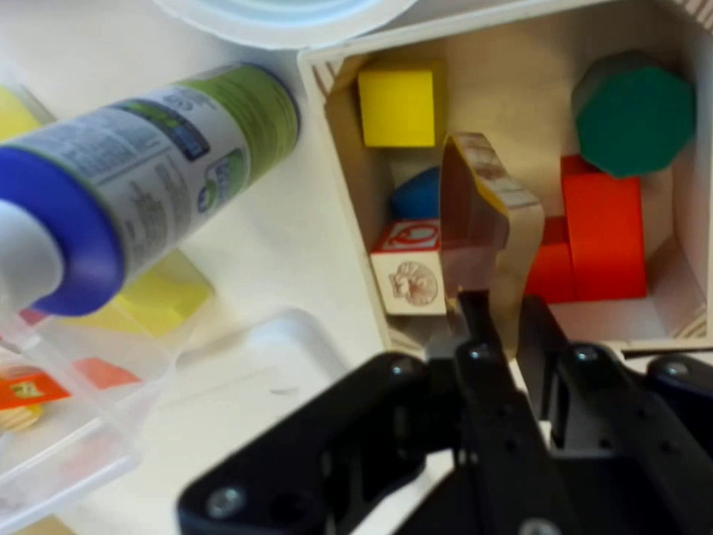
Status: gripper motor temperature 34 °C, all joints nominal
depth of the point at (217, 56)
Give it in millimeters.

approximately 255 millimeters

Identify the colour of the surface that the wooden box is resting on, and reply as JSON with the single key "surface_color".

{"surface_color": "white"}

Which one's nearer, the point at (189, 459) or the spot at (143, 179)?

the spot at (143, 179)

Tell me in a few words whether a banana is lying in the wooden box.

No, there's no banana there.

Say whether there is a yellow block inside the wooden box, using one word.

Yes

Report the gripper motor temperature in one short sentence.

The gripper motor temperature is 34 °C.

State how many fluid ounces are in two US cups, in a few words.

16 US fluid ounces

